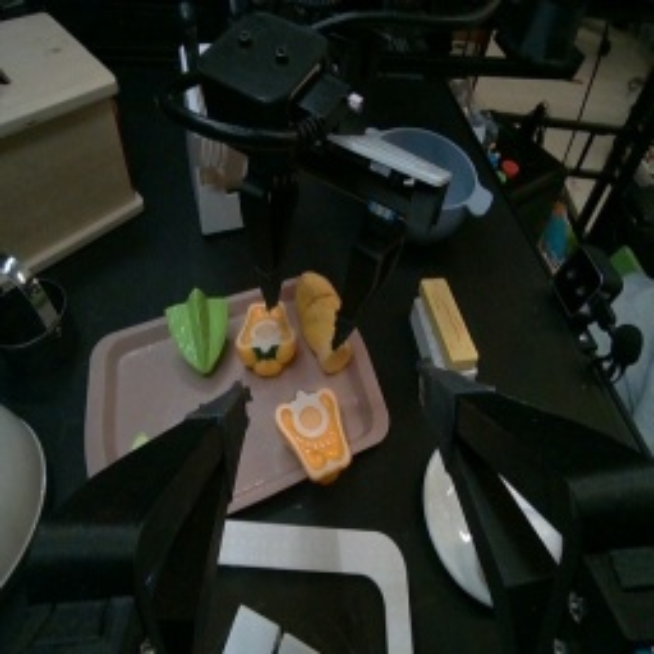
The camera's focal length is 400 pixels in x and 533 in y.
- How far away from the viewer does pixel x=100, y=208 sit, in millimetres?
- 398 millimetres
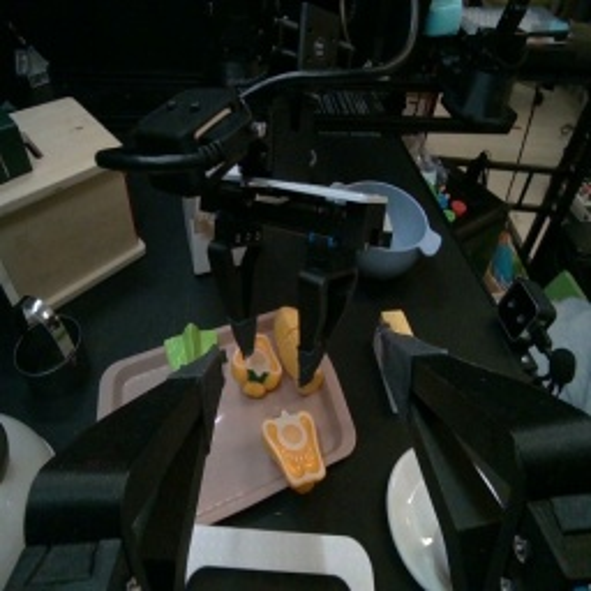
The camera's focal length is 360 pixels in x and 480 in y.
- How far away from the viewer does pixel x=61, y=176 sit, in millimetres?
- 351 millimetres
